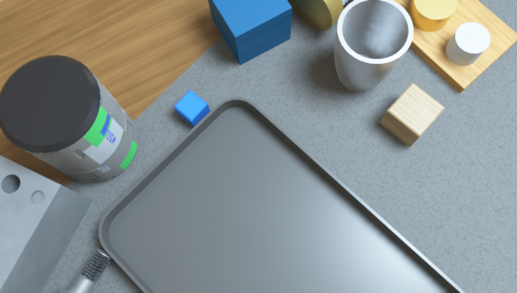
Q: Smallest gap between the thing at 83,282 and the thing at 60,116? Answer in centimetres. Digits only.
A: 5.8
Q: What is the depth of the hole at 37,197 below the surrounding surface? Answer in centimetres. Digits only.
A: 0.3
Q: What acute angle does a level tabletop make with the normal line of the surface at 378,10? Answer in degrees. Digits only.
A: 2
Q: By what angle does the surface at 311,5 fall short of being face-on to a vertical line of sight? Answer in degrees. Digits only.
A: 90
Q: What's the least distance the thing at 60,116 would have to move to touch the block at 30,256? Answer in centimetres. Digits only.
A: 1.0
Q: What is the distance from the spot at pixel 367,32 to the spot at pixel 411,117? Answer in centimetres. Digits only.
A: 8.6
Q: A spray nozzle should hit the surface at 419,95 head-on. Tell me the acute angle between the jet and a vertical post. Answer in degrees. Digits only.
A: 0
